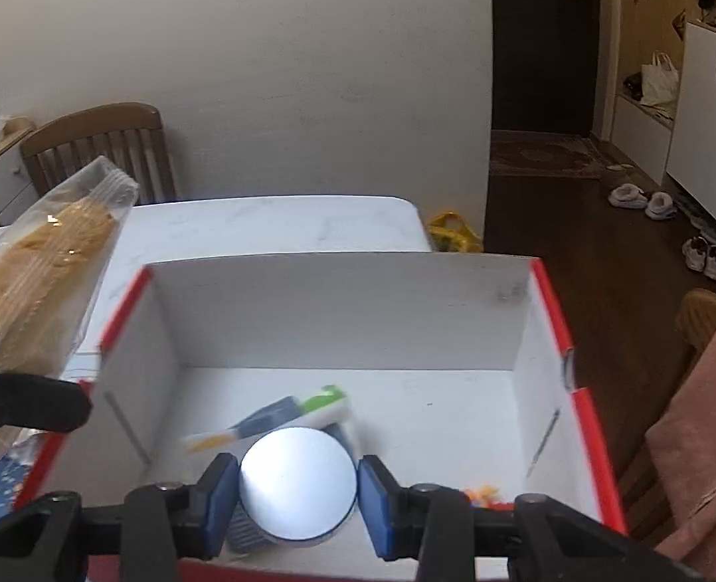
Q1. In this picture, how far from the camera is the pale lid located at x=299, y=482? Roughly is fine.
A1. 5 inches

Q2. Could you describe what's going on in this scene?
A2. A gripper is holding a round, pale, shiny object over an open cardboard box that has a few small items inside. The box stands by a white marbled table, with bread in a clear bag to the left and a wooden chair behind. In the background, a dark-floored hallway leads to a dark door, with shoes lying along the side.

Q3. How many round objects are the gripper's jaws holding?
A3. The jaws are holding one round object.

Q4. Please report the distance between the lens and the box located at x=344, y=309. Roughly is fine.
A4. 14 inches

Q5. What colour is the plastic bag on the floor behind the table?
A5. Yellow

